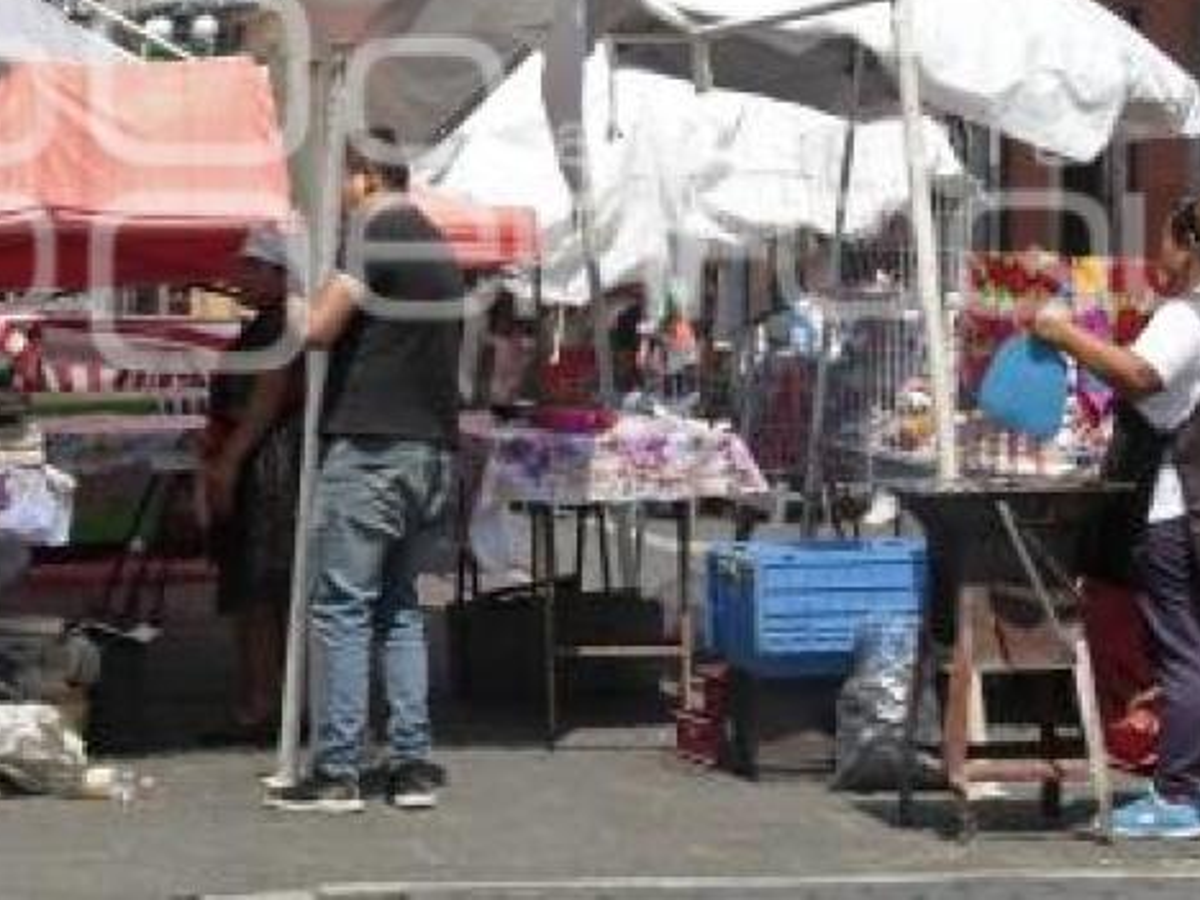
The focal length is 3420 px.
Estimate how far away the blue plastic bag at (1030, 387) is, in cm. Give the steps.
Edge pixels: (984, 369), (1068, 411)
Real size ≈ 28.0 cm
Size in pixels = √((1068 - 984)² + (411 - 369)²) = 94 px
Distance from the camera = focal length · real size / size in pixels = 3420 · 28.0 / 94 = 1018.7 cm
